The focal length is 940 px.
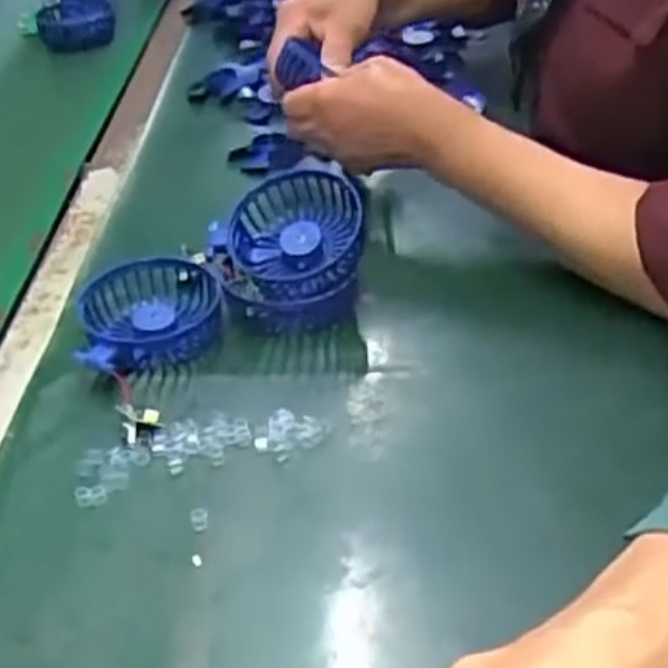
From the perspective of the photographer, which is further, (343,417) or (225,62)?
(225,62)

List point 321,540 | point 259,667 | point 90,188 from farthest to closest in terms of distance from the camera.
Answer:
point 90,188, point 321,540, point 259,667

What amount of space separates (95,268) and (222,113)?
10.25 inches

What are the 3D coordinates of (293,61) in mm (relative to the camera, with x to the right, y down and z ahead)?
(-30, -198, 691)

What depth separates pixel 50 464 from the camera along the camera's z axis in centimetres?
51.3

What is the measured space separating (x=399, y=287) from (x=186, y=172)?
0.23 m

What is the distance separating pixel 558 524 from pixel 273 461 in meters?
0.15

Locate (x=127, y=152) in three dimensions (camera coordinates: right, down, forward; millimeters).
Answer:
(-180, -158, 819)

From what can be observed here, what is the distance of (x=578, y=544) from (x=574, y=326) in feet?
0.57

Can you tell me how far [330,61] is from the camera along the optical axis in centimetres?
70.7

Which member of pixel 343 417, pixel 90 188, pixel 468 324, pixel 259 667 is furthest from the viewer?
pixel 90 188

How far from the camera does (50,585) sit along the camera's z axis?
44.2 cm

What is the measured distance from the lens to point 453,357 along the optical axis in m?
0.59

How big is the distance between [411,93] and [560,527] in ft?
1.05

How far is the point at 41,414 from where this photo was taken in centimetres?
54.9

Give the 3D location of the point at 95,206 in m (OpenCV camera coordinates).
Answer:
(-0.192, -0.102, 0.752)

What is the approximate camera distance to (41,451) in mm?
522

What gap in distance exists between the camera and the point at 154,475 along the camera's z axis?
504mm

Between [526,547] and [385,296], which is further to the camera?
[385,296]

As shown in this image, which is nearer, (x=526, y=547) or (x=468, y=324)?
(x=526, y=547)

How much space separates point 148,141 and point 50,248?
159 mm

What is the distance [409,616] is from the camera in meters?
0.43

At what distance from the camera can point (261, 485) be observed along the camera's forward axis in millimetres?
497
